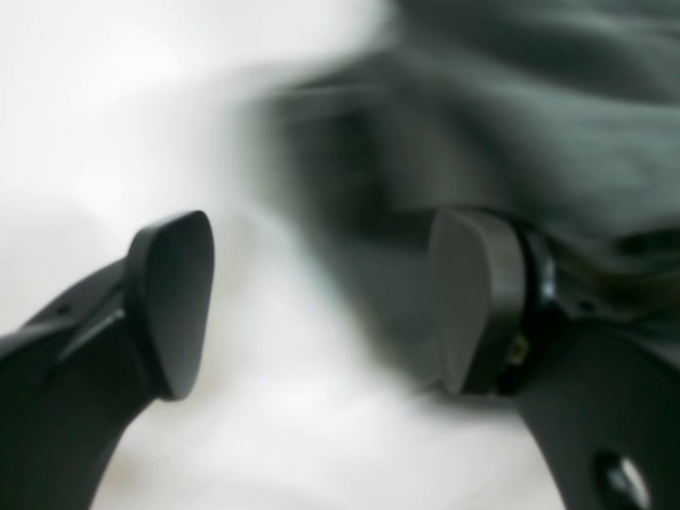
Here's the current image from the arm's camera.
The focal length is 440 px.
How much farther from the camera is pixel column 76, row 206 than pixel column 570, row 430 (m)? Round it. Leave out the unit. 0.11
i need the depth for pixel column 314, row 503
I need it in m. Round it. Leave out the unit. 0.19
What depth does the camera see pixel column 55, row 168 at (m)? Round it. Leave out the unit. 0.19
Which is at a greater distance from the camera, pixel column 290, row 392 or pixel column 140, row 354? pixel column 290, row 392
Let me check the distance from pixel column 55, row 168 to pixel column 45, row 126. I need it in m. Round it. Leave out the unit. 0.02
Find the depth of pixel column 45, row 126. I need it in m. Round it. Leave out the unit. 0.19
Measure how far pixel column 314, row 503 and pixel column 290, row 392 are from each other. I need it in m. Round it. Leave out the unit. 0.05
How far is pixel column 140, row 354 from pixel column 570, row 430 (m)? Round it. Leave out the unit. 0.08
